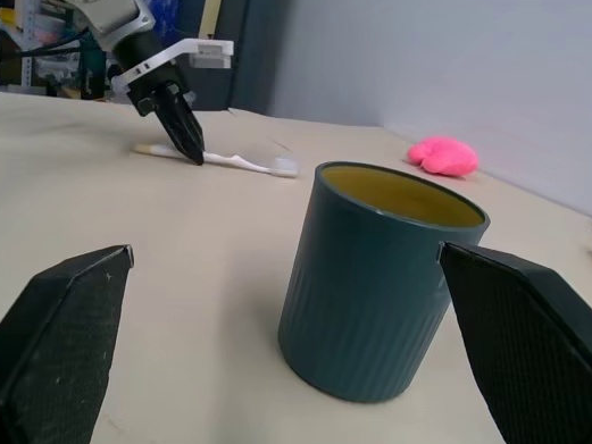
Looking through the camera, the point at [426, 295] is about 17.9 cm away.
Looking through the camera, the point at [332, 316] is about 19.0 cm away.
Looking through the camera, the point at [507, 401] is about 7.6 cm away.
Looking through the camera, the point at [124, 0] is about 38.5 cm away.
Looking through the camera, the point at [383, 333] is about 18.5 cm away.
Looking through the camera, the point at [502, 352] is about 7.8 cm away.
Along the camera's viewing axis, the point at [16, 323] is 6.0 cm out.
